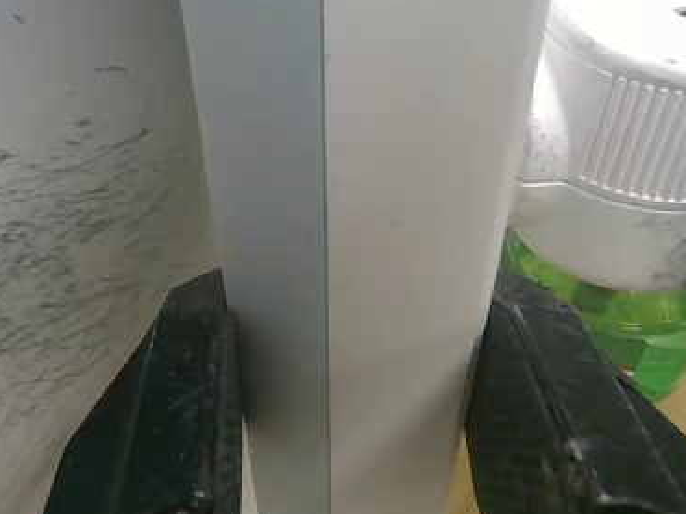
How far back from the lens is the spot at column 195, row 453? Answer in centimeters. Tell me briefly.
Depth: 6.3 cm.
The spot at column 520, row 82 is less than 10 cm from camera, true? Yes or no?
yes
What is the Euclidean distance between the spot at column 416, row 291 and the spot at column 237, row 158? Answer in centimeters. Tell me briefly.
I'd say 2.2 cm.
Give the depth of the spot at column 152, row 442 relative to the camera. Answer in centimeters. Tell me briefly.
The camera is 6.4 cm from the spot at column 152, row 442.
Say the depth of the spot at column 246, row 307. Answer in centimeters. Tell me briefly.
It's 7.6 cm away.
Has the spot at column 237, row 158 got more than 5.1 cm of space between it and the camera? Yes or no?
yes
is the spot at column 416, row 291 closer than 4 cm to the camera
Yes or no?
no
